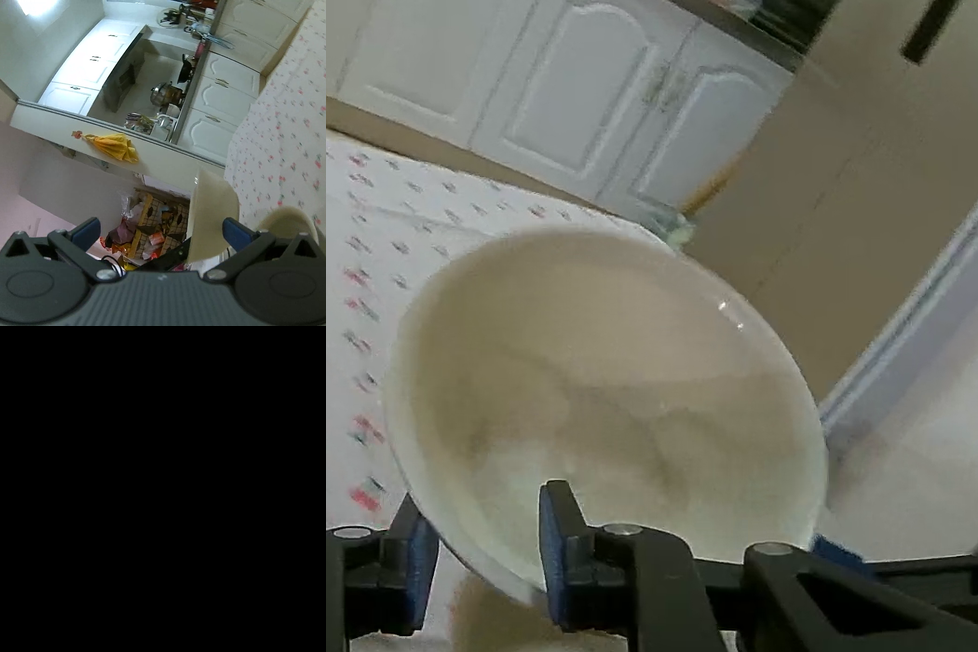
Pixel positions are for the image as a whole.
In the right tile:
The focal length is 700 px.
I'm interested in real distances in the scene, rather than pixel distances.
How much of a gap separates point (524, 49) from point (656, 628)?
163.8 cm

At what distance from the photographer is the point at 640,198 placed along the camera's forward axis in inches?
68.94

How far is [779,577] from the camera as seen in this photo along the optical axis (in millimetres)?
89

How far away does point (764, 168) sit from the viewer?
1297 mm

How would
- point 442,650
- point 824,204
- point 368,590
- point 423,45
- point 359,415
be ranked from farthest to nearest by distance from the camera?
1. point 423,45
2. point 824,204
3. point 359,415
4. point 442,650
5. point 368,590

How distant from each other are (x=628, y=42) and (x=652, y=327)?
151.0 cm

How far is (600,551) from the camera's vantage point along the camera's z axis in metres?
0.105

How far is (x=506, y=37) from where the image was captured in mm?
1516

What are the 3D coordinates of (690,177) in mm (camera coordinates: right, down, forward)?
(101, -373, 1732)

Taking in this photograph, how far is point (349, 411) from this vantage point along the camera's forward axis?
228 millimetres

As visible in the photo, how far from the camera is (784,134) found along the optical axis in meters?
1.272

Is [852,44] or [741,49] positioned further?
[741,49]

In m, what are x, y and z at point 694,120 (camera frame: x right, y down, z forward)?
(0.114, -0.495, 1.656)

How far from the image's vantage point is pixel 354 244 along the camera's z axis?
308mm

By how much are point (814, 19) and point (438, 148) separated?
42.00 inches

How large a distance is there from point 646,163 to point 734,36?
39.0 cm

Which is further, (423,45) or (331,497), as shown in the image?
(423,45)
